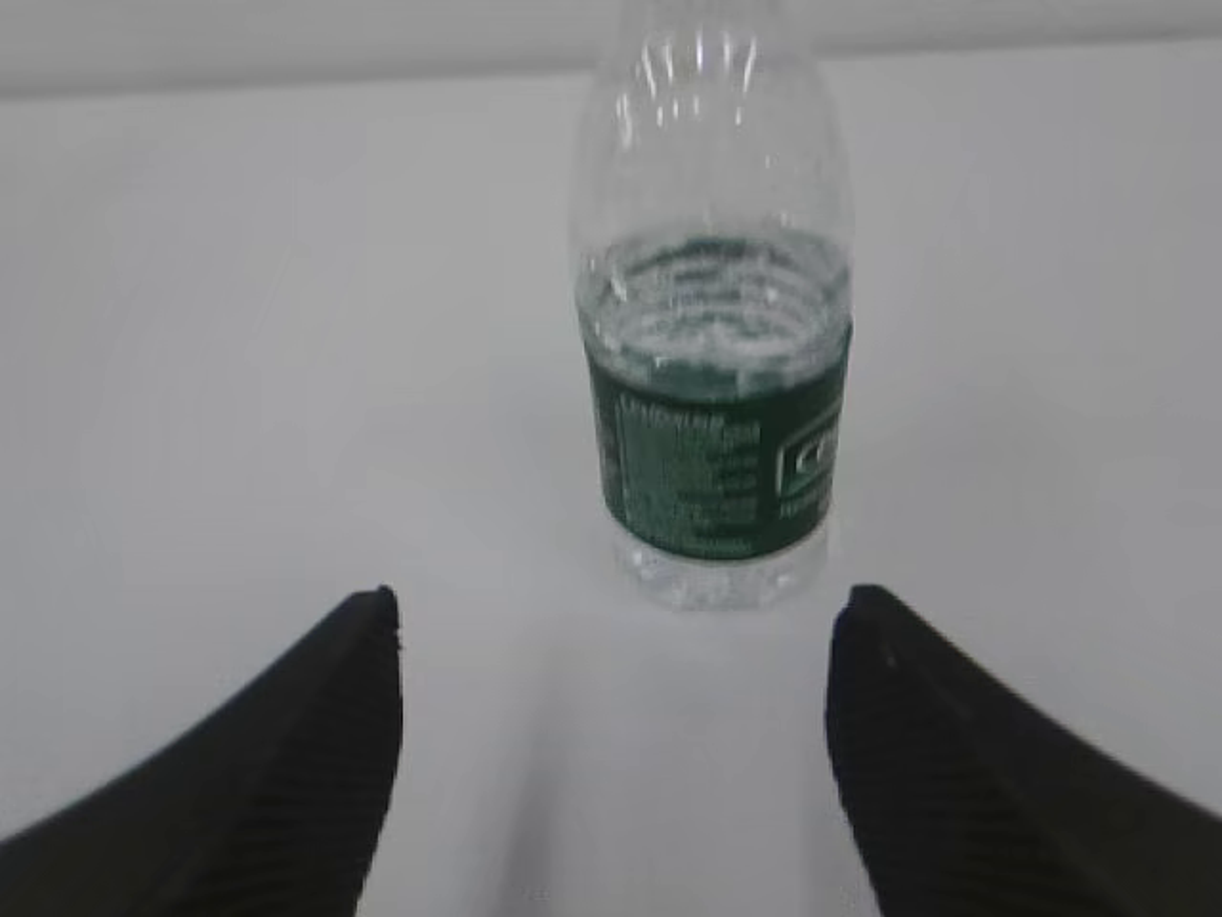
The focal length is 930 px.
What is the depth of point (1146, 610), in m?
0.243
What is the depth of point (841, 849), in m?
0.204
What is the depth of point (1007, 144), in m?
0.441
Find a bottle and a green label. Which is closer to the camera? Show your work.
Bottle: pixel (711, 230), depth ≈ 19.6 cm
Green label: pixel (707, 478), depth ≈ 21.8 cm
Comparison: 19.6 < 21.8
Closer to the camera: bottle
